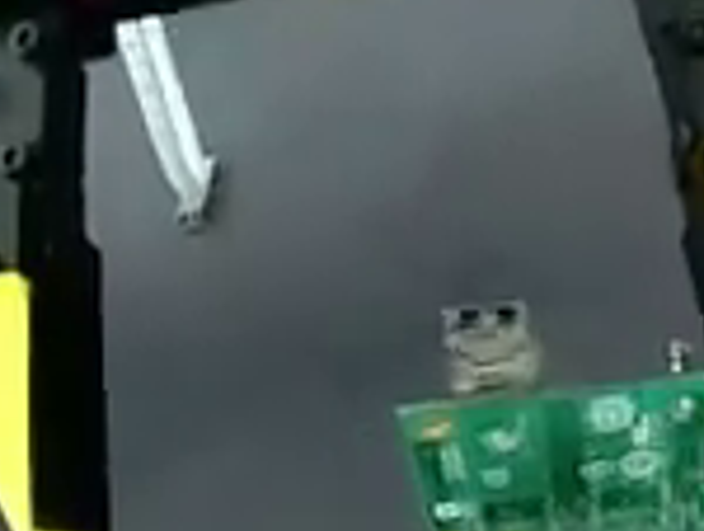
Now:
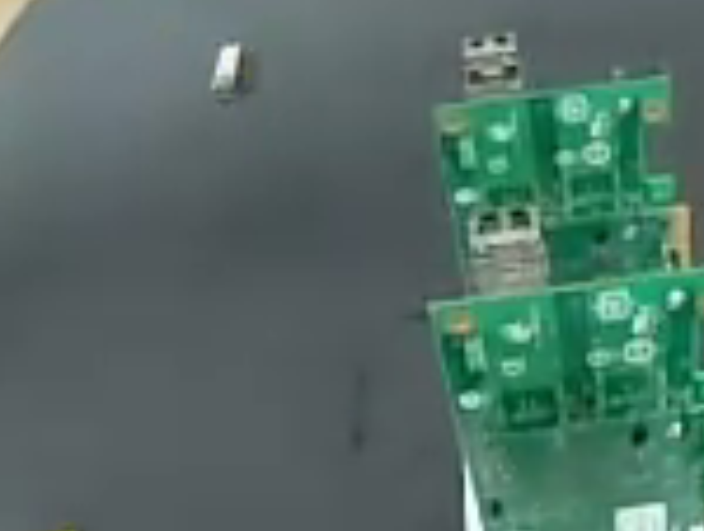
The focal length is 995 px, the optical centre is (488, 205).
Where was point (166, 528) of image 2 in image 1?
out of view
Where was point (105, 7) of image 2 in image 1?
hidden
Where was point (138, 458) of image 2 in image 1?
out of view
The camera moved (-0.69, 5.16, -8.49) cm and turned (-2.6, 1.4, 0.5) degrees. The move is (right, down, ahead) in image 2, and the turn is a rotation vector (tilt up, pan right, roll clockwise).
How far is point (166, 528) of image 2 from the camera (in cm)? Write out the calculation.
In image 1: out of view, so can't triangulate
Depth by eye ≈ 34.2 cm
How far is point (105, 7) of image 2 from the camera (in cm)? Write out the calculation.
In image 1: hidden, so can't triangulate
Depth by eye ≈ 72.0 cm
